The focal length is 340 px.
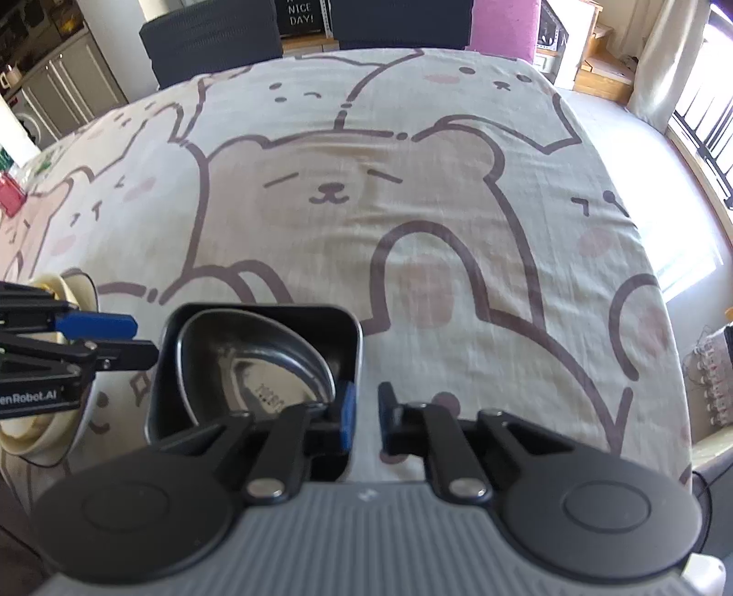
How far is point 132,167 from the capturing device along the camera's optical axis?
35.7 centimetres

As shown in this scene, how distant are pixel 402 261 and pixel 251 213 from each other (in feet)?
0.486

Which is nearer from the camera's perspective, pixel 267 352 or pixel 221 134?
pixel 267 352

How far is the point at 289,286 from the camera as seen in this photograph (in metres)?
0.261

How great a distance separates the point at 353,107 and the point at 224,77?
266 mm

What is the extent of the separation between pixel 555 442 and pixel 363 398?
163mm

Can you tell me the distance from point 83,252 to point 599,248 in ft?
1.839

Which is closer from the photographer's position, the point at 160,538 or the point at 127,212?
the point at 160,538

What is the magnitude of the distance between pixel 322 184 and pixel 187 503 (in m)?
0.297

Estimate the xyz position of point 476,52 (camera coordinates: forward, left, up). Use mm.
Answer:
(411, -177, 417)

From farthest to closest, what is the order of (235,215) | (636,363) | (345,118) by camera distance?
(345,118) > (235,215) > (636,363)

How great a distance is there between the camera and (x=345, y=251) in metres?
0.270

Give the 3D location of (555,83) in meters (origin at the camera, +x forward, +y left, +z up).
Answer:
(1.591, -1.230, 1.481)

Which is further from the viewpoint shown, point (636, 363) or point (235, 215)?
point (235, 215)

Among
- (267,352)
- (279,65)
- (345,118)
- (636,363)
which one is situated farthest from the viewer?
(279,65)

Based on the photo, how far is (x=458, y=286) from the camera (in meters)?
0.250

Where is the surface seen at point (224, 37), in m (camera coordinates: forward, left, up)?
(0.627, 0.377, 0.727)

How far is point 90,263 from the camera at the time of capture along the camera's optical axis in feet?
0.966

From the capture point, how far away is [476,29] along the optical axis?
118.0 centimetres

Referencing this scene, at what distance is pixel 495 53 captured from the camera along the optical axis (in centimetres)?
128.4

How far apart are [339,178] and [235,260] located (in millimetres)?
123

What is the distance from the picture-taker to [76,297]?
22.6 centimetres

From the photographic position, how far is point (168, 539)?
3.8cm
